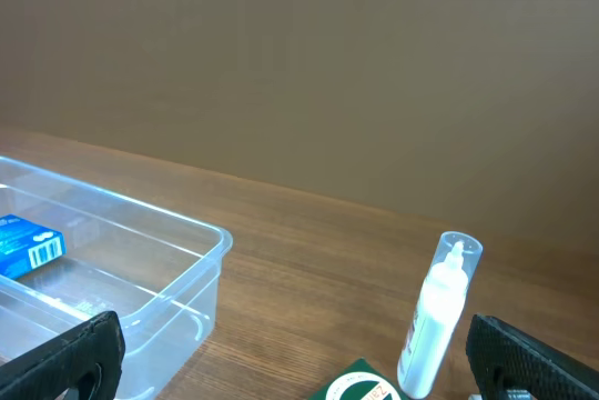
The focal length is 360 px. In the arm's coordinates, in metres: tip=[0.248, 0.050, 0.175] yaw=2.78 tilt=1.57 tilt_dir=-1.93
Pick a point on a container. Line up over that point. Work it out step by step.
Container: pixel (139, 267)
Where the gripper would land: below the picture
Offset right in the picture ≈ -0.154 m
Offset up in the picture ≈ 0.235 m
Picture right, in the arm's axes = (cos(yaw), sin(yaw)) = (cos(2.78), sin(2.78)) = (-0.935, 0.354)
Picture up, in the arm's axes = (-sin(yaw), cos(yaw)) = (-0.354, -0.935)
Move = offset right × picture right + offset up × picture up = -0.154 × (-0.935, 0.354) + 0.235 × (-0.354, -0.935) = (0.061, -0.274) m
Goal = tip + move = (0.248, 0.050) + (0.061, -0.274) = (0.309, -0.224) m
Length of the move = √(0.061² + (-0.274)²) = 0.281 m
Lined up to begin with (within 0.02 m)? 0.281 ≥ 0.02, so no
